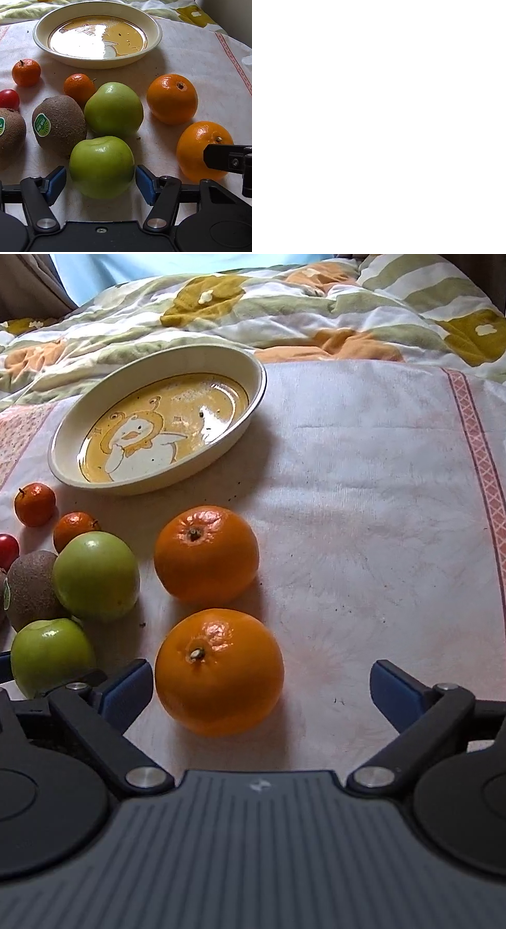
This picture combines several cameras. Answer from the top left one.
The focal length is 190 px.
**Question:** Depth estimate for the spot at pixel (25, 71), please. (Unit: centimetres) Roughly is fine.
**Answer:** Looks like 20 cm.

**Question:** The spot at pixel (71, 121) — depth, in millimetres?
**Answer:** The depth is 160 mm.

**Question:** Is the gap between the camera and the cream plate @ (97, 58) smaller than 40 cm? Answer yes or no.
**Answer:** yes

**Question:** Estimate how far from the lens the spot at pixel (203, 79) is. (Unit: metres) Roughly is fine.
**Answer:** Roughly 0.27 m from the viewpoint.

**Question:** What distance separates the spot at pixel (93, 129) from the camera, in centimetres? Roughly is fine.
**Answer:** Depth: 18 cm.

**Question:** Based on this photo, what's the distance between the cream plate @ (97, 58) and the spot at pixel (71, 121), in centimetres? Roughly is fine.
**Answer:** 9 cm or so.

